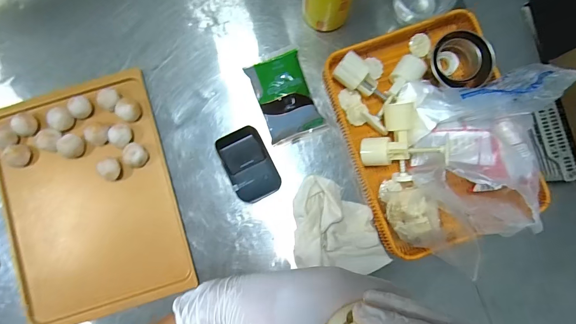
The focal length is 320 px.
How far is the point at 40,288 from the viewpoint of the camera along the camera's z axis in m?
0.603

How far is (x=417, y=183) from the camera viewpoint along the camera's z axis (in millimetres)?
539

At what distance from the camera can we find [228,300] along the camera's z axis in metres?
0.233

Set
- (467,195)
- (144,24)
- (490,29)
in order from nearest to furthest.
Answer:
(467,195)
(144,24)
(490,29)

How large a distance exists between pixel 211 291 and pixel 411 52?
56.7 centimetres

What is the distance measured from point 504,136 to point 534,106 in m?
0.065

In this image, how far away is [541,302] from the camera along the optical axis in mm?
1452

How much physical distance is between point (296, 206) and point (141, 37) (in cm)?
46.1

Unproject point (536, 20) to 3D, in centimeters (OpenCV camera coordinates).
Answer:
(108.5, -61.9, 141.4)

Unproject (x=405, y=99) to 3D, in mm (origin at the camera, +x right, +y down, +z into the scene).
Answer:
(208, -111, 574)

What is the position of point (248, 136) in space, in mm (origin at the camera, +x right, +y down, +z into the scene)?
(-69, -45, 569)

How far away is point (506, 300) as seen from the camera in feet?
4.868

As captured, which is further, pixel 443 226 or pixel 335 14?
pixel 335 14

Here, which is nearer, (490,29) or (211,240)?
(211,240)

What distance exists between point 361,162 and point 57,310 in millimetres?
637

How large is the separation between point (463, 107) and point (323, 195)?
0.279 meters

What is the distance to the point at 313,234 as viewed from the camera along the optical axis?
576mm

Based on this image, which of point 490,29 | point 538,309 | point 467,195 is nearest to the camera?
point 467,195

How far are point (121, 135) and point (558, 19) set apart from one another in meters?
1.683

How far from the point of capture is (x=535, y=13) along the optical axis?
4.632 feet

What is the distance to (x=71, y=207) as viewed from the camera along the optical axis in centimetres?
64.5

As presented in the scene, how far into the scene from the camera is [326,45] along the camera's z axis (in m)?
0.665

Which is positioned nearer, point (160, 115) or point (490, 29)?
point (160, 115)
